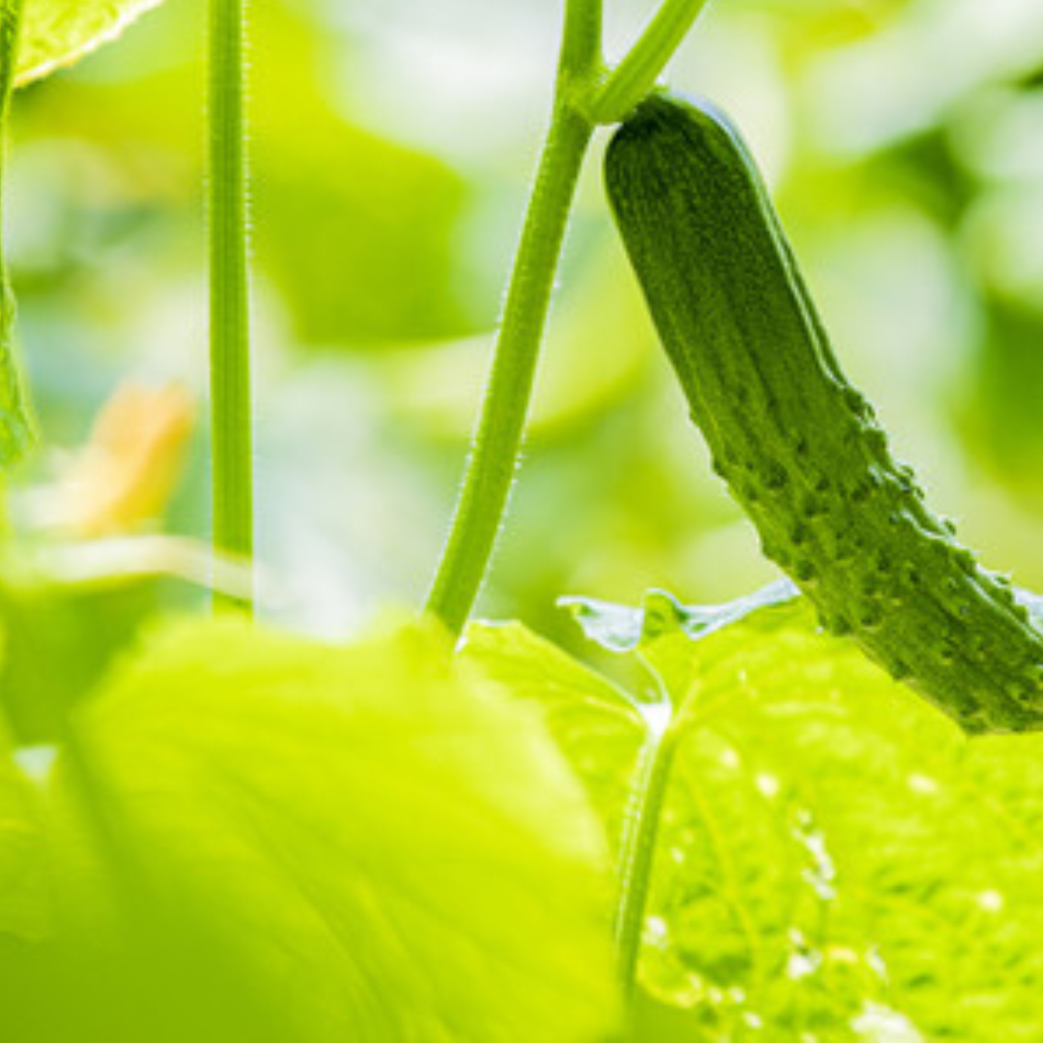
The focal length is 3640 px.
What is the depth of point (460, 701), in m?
0.43
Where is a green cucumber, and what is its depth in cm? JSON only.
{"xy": [817, 432], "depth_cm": 53.8}
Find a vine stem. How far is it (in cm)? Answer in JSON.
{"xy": [229, 218], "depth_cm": 51.5}
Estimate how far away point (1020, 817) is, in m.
0.58
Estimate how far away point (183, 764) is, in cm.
45.7
